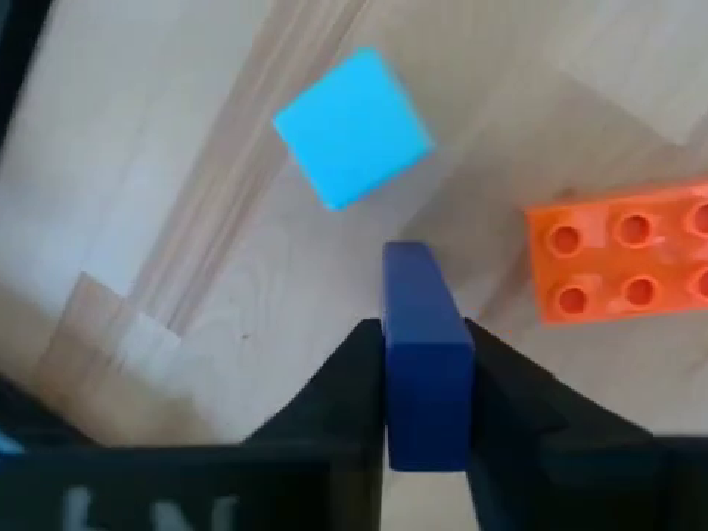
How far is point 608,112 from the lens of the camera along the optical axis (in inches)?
5.15

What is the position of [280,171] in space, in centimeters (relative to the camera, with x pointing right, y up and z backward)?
(-2.3, 3.0, -15.5)

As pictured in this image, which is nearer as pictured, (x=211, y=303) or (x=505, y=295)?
(x=505, y=295)

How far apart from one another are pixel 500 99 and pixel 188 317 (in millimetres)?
128

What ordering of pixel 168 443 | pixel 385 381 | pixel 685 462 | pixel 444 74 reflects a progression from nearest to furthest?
pixel 685 462 → pixel 385 381 → pixel 444 74 → pixel 168 443

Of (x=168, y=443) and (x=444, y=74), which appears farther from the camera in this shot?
(x=168, y=443)

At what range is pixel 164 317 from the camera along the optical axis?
0.579 feet

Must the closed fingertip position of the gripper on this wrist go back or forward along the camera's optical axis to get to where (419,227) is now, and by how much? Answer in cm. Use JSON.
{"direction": "forward", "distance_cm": 4.1}

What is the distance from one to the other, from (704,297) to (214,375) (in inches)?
6.12

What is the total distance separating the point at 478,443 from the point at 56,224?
0.169 metres

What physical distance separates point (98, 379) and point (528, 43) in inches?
7.57

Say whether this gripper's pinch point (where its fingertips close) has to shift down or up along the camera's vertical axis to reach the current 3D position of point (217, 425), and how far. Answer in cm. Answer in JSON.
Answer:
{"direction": "down", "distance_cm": 4.3}

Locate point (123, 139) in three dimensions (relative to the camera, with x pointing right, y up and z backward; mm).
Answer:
(-79, 43, -164)

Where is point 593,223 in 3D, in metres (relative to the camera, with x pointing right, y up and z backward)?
(0.062, 0.011, -0.120)

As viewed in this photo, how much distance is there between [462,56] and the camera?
0.136 metres

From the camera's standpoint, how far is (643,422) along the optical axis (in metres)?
0.148

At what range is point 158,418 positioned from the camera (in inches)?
7.36

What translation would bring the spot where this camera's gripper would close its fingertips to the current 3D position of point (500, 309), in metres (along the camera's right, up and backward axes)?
(0.033, 0.004, -0.041)

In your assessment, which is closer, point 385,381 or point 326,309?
point 385,381

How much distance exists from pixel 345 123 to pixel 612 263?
0.252 ft

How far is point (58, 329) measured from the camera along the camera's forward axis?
0.188 meters

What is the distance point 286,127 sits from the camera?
114 mm

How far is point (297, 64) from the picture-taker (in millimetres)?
146

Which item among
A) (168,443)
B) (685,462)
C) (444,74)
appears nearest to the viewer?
(685,462)

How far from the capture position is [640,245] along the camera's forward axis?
0.117 meters

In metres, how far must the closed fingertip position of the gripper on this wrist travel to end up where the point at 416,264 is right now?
0.023

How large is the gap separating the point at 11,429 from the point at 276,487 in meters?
0.199
